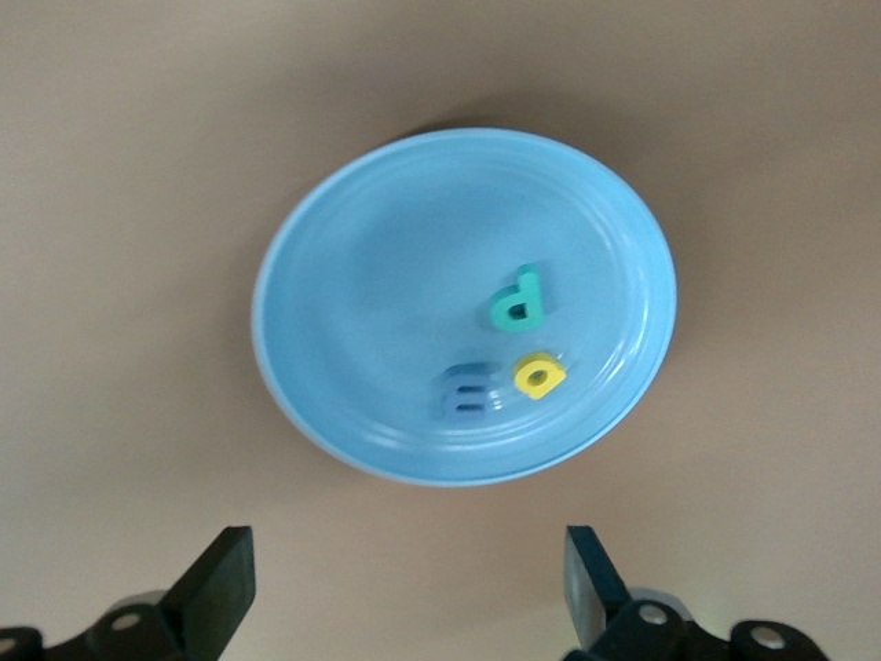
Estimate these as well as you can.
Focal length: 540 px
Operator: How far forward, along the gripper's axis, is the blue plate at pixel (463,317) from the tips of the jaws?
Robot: About 113 millimeters.
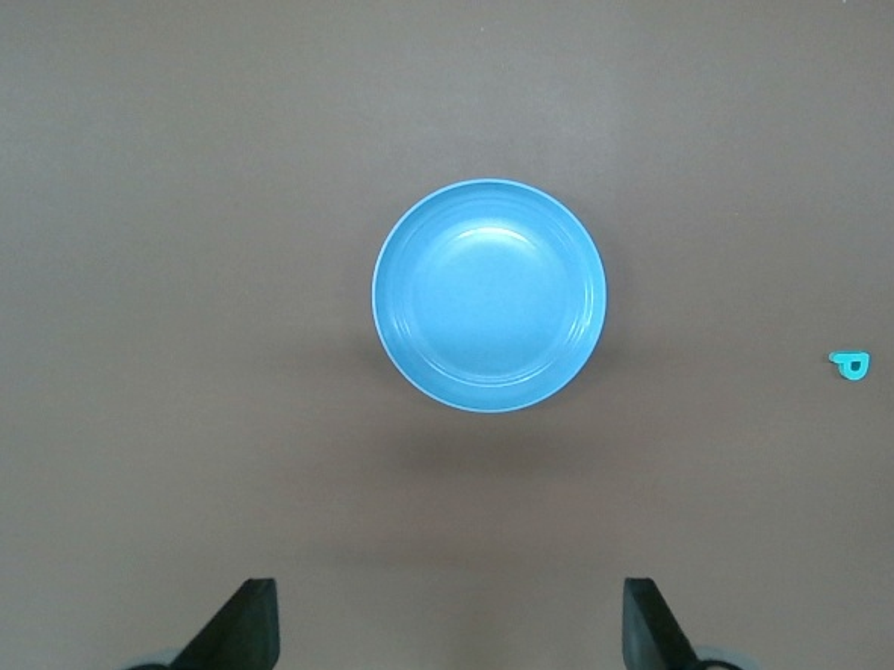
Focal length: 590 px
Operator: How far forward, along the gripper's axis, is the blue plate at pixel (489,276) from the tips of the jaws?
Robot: About 357 millimeters.
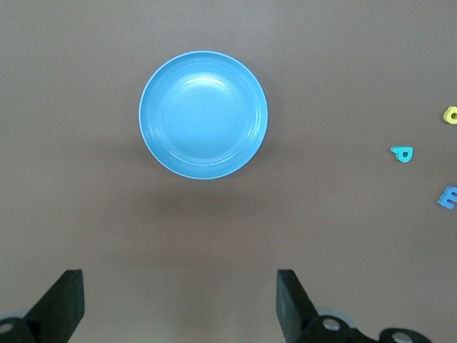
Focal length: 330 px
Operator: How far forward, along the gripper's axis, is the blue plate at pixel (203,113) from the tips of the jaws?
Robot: About 367 millimeters.
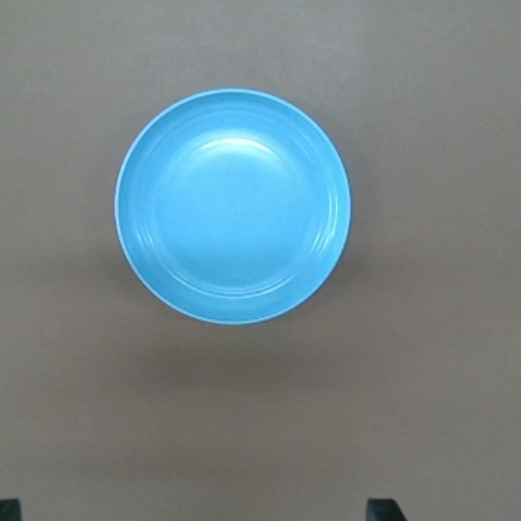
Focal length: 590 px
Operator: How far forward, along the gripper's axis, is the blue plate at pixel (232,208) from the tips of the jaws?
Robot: About 355 millimeters.
